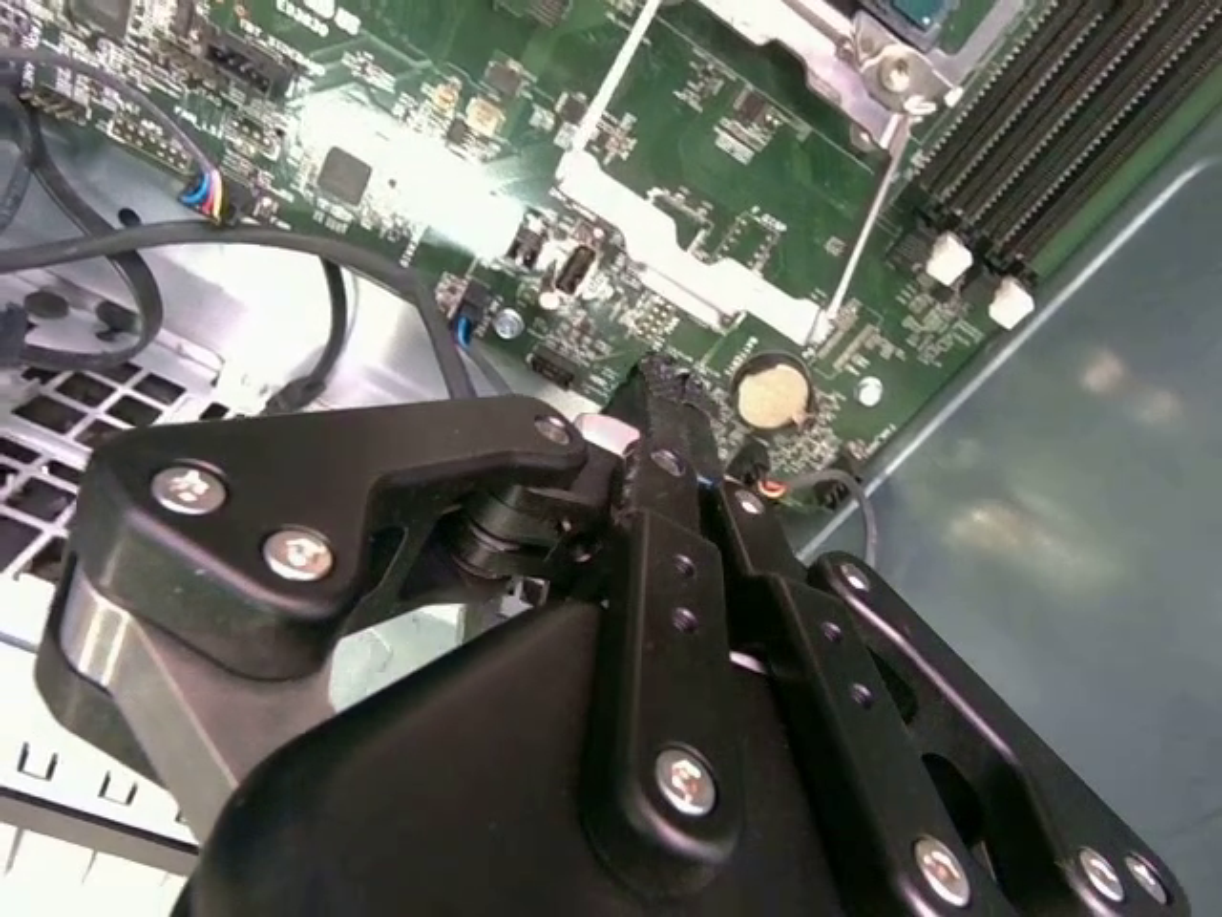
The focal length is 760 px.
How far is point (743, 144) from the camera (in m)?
0.175
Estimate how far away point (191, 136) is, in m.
0.177
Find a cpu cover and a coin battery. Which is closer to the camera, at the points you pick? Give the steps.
Cpu cover: at (841, 46), depth: about 15.8 cm
Coin battery: at (768, 396), depth: about 20.6 cm
Depths: 15.8 < 20.6
Closer to the camera: cpu cover
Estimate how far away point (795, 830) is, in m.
0.072
